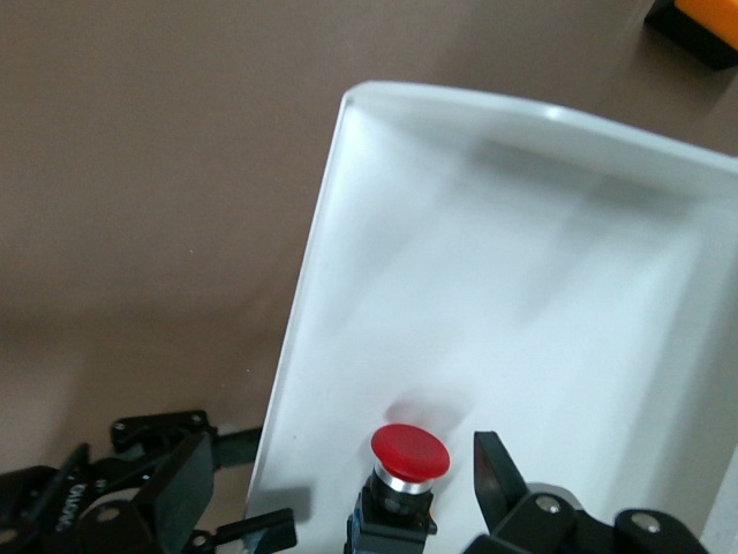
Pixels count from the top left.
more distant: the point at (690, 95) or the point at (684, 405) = The point at (690, 95)
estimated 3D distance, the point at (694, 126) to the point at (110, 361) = 517 millimeters
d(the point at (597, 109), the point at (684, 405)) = 240 millimeters
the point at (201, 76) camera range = 332 millimeters
